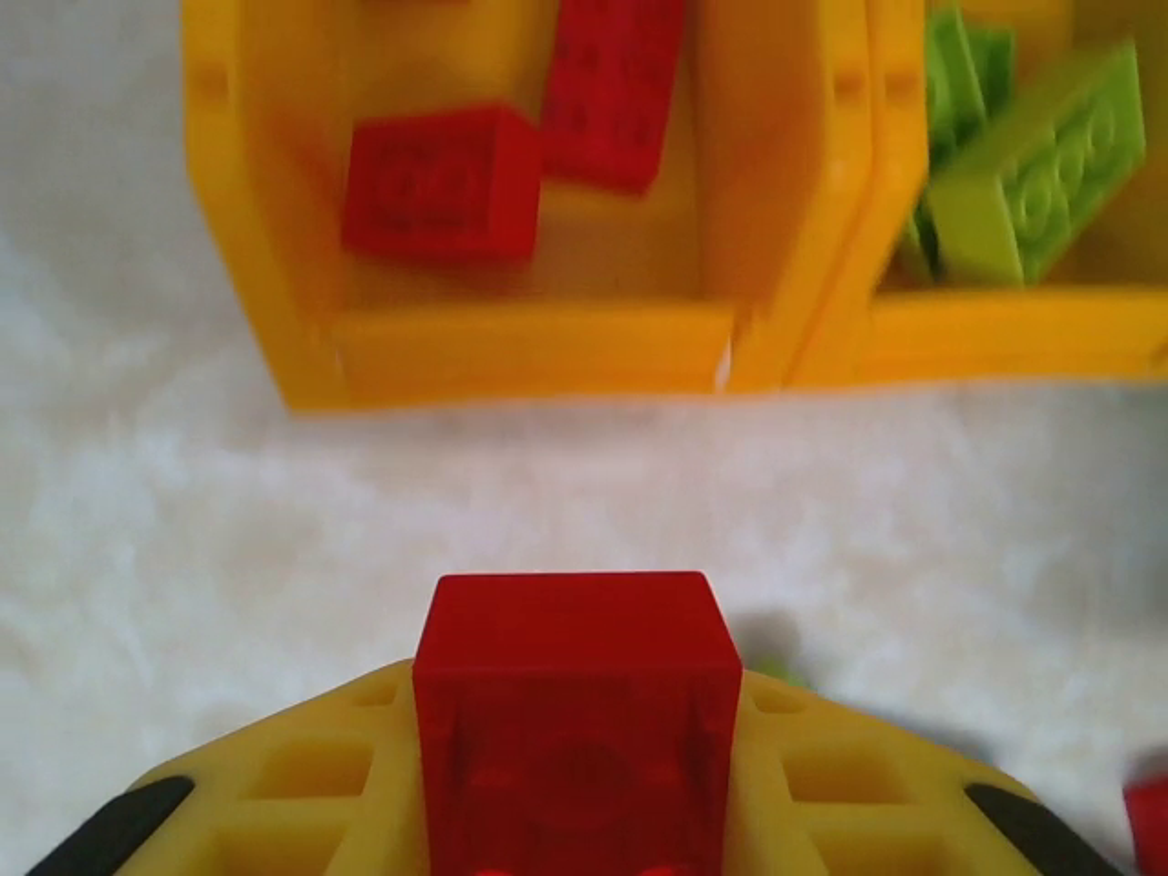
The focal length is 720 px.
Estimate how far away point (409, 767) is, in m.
0.07
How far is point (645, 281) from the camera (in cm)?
20.3
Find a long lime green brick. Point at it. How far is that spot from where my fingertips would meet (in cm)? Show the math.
Where the fingertips would meet: at (578, 706), depth ≈ 9.4 cm
Long lime green brick: at (1011, 201), depth ≈ 17.6 cm
Ahead = object depth − fingertip depth = 17.6 − 9.4 = 8.2 cm
Right of the fingertips ≈ 10.8 cm
Down from the fingertips ≈ -9.4 cm
Distance = √(ahead² + right² + down²) = √(8.2² + 10.8² + (-9.4)²) = 16.5 cm
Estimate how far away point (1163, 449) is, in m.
0.23
